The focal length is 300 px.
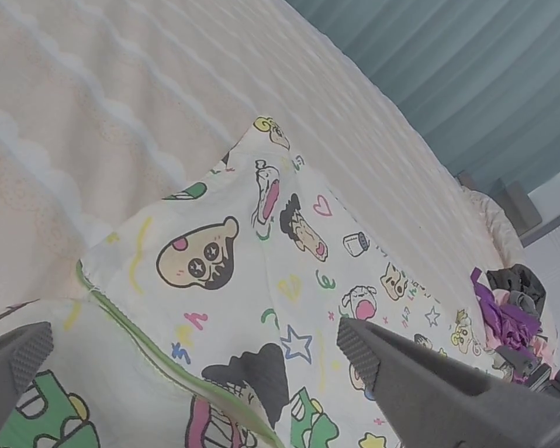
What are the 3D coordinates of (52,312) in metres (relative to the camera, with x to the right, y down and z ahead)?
(-0.087, 0.039, 0.098)

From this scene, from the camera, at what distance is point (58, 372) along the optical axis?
0.090m

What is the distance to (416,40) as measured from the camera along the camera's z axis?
1.207 meters

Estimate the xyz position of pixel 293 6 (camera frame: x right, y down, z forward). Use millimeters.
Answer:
(114, -971, 1196)

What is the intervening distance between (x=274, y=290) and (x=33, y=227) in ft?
0.489

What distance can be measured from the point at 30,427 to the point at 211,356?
90 mm

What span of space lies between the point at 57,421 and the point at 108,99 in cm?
19.1

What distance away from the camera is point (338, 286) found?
25.7 centimetres

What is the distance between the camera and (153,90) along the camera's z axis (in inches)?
8.39

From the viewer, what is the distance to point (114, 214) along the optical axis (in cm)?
14.4

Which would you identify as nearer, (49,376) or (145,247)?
(49,376)

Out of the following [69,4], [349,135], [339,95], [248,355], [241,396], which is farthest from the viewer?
[339,95]

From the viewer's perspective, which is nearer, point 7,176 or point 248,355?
point 7,176

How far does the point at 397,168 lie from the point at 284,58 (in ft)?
1.019

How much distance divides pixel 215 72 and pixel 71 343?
29.4 cm

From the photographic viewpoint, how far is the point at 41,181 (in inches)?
4.68

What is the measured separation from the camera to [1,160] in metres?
0.106

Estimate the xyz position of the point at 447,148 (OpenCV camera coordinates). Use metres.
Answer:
(0.869, -0.349, 1.492)

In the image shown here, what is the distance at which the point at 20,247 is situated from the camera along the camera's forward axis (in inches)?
3.99

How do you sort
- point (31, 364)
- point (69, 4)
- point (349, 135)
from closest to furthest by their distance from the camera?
point (31, 364)
point (69, 4)
point (349, 135)

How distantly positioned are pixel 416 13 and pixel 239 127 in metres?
1.349

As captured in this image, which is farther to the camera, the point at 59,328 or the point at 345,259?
the point at 345,259

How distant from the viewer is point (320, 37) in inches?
35.49
